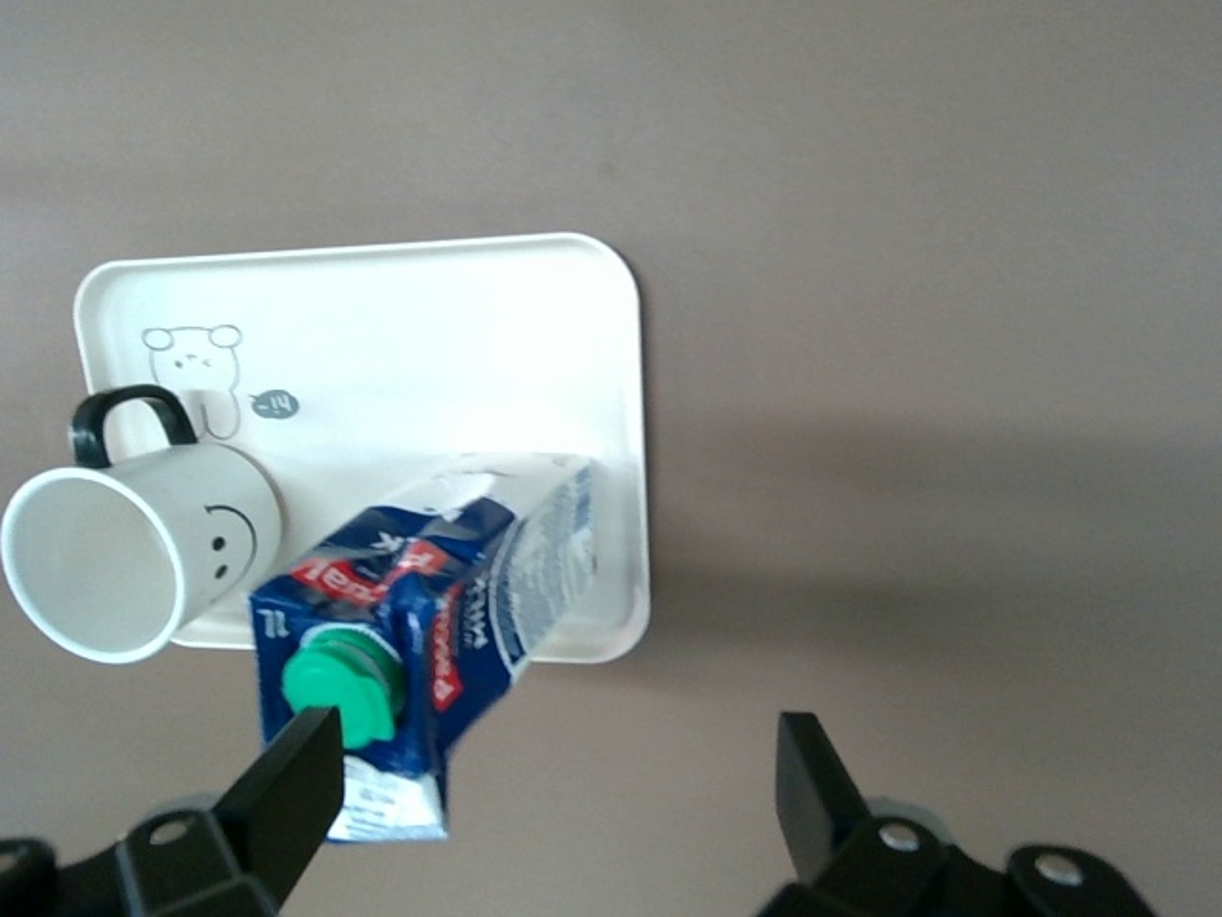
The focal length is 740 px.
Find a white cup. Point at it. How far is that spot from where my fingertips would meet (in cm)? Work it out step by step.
Where the fingertips would meet: pixel (567, 730), depth: about 16.4 cm
White cup: pixel (125, 549), depth: about 40.0 cm
Ahead = object depth - fingertip depth = 40.0 - 16.4 = 23.6 cm
Right of the fingertips: about -25.7 cm
Down from the fingertips: about -1.2 cm
Total distance = sqrt(ahead^2 + right^2 + down^2) = sqrt(23.6^2 + (-25.7)^2 + (-1.2)^2) = 34.9 cm
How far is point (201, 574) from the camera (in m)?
0.345
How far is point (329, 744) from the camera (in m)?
0.144
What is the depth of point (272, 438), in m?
0.404
